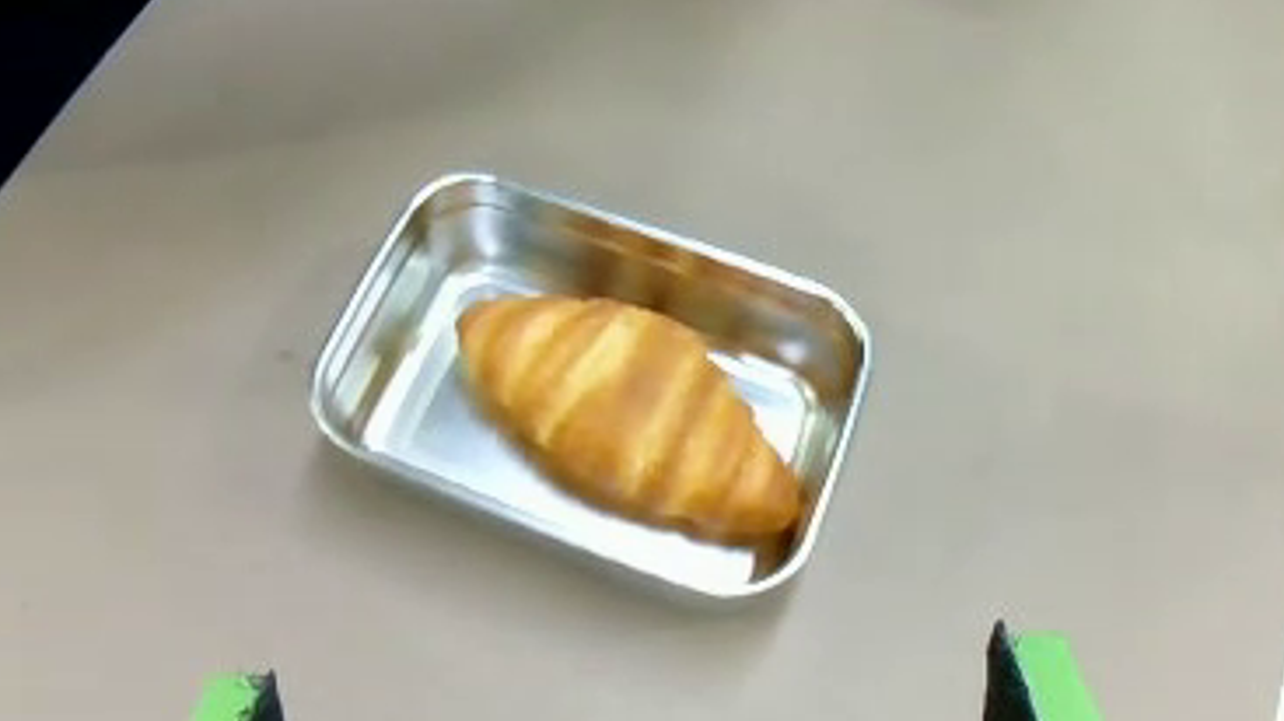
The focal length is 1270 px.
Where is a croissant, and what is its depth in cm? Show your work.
Pixel: (603, 390)
Edges: (524, 299), (747, 542)
Size in pixels = sqrt((747 - 524)^2 + (542 - 299)^2) = 330 px
Actual size ≈ 12.4 cm
Depth = focal length * actual size / size in pixels = 1270 * 12.4 / 330 = 47.7 cm
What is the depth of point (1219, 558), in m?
0.48
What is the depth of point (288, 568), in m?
0.46
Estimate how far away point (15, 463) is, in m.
0.47
